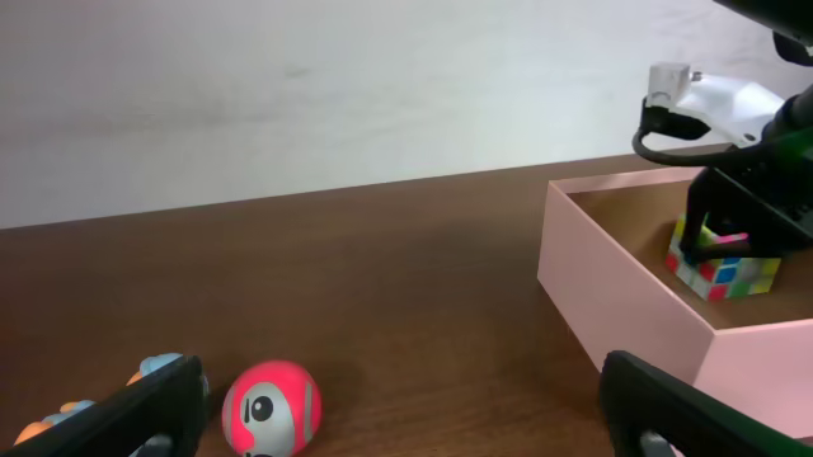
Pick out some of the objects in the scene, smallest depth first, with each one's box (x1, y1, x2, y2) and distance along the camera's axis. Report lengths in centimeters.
1. pink ball: [221, 361, 321, 457], 22.8 cm
2. pink box: [537, 168, 813, 438], 27.8 cm

